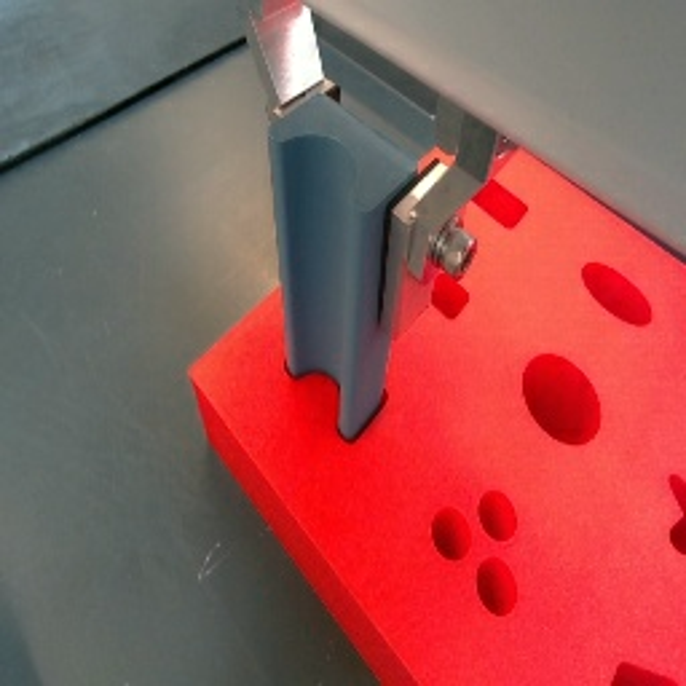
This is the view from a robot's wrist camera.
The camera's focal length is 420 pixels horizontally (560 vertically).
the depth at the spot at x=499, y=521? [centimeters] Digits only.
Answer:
16.9
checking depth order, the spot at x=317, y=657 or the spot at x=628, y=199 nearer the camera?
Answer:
spot at x=628, y=199
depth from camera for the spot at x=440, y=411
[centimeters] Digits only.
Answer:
18.0
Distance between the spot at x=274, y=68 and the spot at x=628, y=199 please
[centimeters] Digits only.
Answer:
9.7
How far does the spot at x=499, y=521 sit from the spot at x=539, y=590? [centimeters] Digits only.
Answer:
2.4
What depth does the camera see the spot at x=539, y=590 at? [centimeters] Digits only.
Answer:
15.0
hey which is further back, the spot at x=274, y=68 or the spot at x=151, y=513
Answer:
spot at x=151, y=513
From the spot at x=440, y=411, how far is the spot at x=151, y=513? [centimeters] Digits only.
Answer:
14.1
